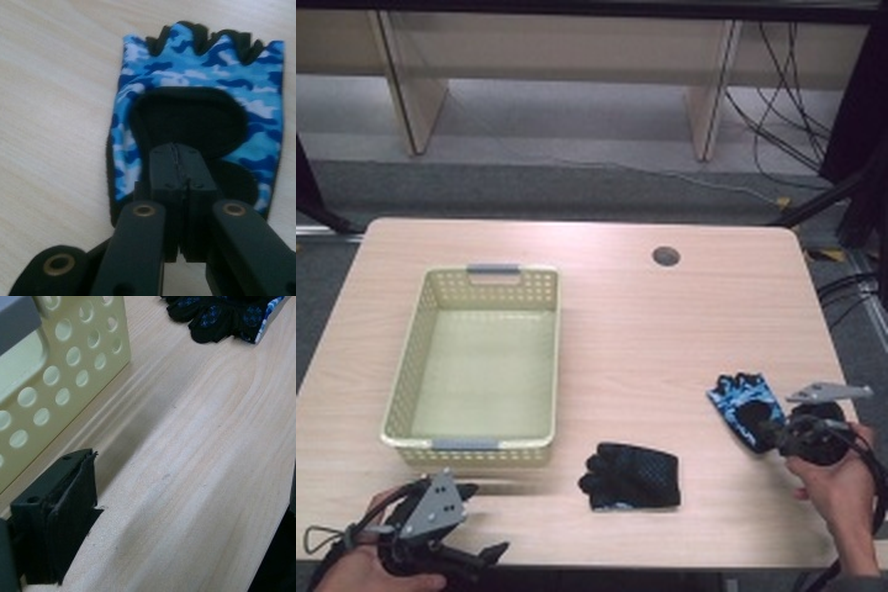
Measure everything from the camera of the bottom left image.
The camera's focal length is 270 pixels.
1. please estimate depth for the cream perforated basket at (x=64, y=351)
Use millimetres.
127
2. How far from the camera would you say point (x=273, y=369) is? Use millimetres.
168
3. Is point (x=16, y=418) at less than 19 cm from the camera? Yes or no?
yes
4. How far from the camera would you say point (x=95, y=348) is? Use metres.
0.144
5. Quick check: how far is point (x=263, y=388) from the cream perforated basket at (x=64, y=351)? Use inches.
4.5
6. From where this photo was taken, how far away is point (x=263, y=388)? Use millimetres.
160
